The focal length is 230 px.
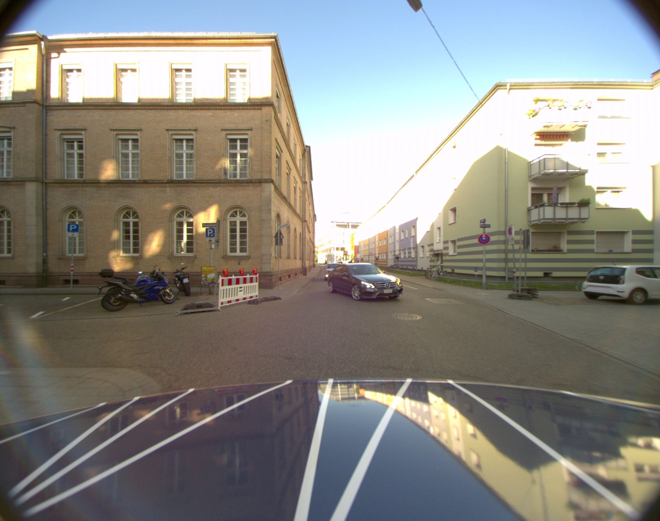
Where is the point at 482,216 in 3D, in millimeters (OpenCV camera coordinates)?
(10282, -3190, 15755)

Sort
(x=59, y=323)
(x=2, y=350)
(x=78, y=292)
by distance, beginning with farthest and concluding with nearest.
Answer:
(x=78, y=292), (x=59, y=323), (x=2, y=350)

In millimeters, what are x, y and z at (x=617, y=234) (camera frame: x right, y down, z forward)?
(17814, -1799, 14434)

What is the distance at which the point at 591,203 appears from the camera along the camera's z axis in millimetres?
14180

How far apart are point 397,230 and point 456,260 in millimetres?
18762

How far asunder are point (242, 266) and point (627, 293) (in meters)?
16.3

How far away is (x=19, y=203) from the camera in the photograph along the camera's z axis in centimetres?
1239

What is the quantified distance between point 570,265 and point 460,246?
635cm

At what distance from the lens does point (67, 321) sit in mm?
6730

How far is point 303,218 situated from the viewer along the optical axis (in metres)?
24.9

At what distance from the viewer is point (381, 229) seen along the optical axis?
161ft

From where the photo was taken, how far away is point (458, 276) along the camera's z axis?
1910 centimetres

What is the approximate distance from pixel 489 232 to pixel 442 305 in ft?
31.0

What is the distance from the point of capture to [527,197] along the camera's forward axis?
14.2 m

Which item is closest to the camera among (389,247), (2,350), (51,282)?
(2,350)

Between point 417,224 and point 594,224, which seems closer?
point 594,224

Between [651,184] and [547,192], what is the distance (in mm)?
6055

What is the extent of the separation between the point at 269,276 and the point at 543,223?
1587 cm

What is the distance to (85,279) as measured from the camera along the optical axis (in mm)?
12668

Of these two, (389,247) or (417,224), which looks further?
(389,247)

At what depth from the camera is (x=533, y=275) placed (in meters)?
14.2

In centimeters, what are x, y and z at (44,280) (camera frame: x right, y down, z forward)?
(-1556, 94, 1256)

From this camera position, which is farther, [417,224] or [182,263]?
[417,224]
